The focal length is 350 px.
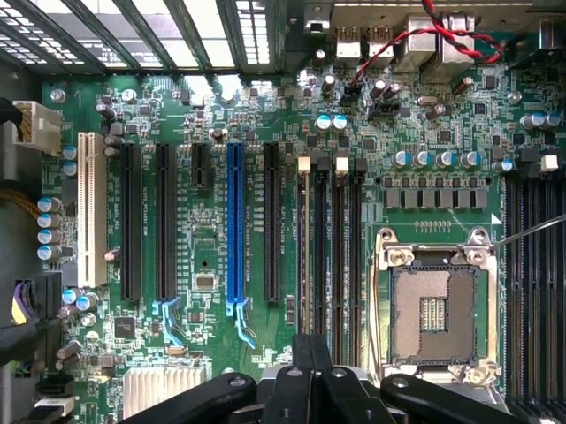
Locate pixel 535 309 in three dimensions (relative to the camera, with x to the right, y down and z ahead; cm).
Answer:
(15.0, 5.6, 20.4)

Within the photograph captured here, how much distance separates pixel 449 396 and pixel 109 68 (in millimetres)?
224

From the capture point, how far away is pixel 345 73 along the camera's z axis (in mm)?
205

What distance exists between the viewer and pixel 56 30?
0.518 feet

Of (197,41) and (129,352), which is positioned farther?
(129,352)

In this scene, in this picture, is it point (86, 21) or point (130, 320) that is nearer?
point (86, 21)

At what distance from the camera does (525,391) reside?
0.205 meters

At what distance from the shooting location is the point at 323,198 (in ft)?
0.668

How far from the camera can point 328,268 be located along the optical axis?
0.669 ft

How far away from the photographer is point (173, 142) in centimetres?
20.5

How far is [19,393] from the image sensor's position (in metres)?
0.192

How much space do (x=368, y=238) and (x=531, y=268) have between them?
98mm

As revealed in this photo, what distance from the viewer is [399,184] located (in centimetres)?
20.5

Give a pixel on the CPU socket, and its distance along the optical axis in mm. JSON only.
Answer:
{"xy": [434, 305], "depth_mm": 205}

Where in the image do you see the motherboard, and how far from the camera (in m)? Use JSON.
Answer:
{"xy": [212, 265], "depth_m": 0.205}

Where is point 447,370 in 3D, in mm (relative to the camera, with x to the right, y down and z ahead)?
(97, 91, 203)

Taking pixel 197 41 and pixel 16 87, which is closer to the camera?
pixel 197 41

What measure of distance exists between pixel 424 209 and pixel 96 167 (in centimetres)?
18.9
